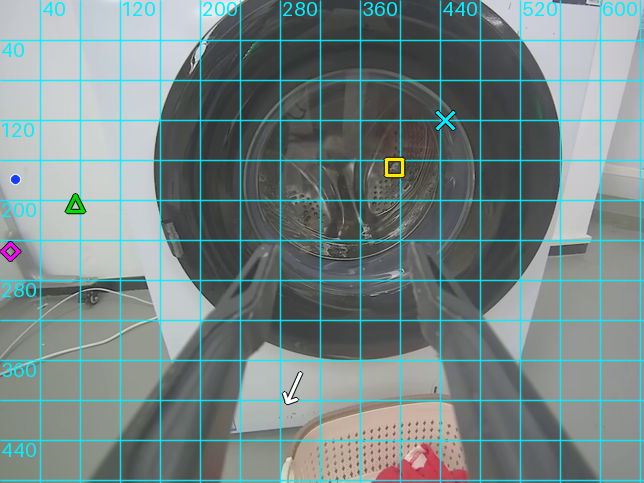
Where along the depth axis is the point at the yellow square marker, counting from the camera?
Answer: 19.0 inches
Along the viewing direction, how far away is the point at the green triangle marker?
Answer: 41.3 inches
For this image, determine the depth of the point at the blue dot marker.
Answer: 39.7 inches
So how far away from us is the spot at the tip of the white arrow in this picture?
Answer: 24.1 inches
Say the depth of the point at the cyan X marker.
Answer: 15.8 inches
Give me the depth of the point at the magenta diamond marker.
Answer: 42.7 inches
